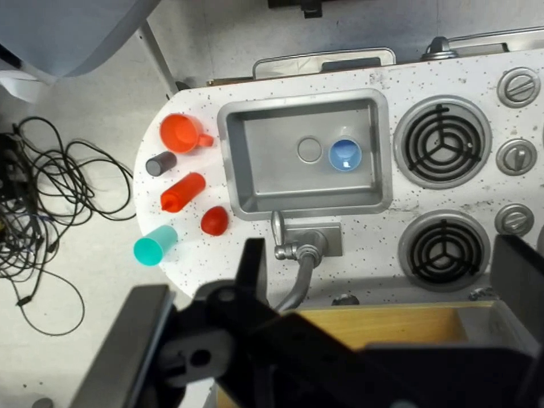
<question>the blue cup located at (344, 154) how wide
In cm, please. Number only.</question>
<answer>4.7</answer>
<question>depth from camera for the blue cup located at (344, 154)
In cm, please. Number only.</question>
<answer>60.2</answer>
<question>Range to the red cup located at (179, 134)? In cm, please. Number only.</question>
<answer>60.2</answer>
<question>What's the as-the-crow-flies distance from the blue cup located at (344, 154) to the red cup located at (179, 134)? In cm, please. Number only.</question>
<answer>24.0</answer>
